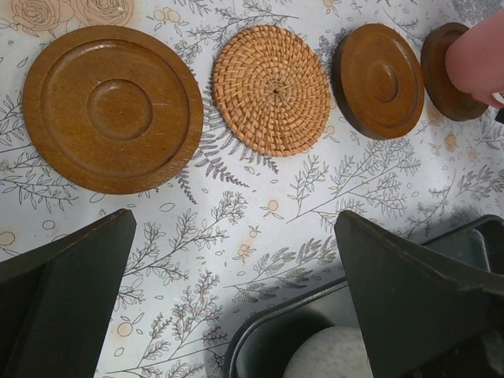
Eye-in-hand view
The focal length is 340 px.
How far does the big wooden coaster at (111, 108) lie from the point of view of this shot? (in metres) 0.22 metres
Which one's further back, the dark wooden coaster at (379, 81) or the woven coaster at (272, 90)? the dark wooden coaster
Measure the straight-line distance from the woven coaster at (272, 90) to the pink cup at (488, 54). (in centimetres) 22 centimetres
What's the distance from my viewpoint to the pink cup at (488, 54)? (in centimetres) 31 centimetres
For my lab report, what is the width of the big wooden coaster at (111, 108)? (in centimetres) 11 centimetres
